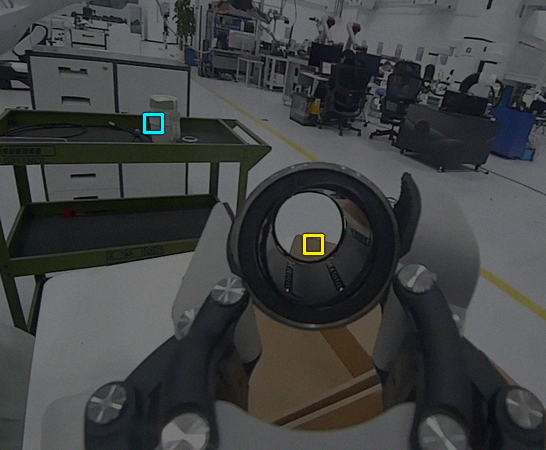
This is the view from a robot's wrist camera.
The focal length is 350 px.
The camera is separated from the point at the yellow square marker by seven hundred seventy-seven millimetres.
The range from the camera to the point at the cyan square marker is one thousand fifty-six millimetres.
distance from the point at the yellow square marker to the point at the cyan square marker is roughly six hundred twenty-four millimetres
